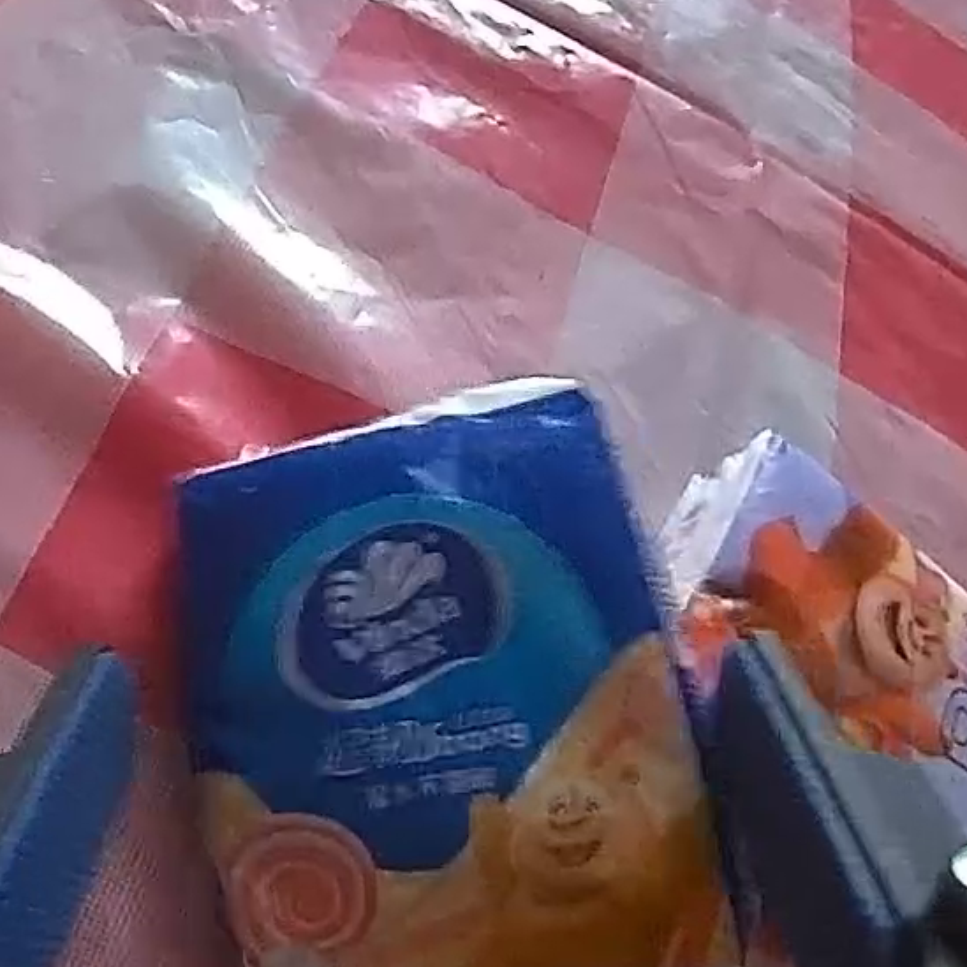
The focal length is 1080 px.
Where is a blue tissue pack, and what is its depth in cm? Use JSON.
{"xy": [435, 714], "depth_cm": 11.1}
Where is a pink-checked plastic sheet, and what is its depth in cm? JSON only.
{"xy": [444, 39], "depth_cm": 20.2}
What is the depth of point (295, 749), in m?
0.111
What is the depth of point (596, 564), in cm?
11.8
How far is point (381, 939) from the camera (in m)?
0.101
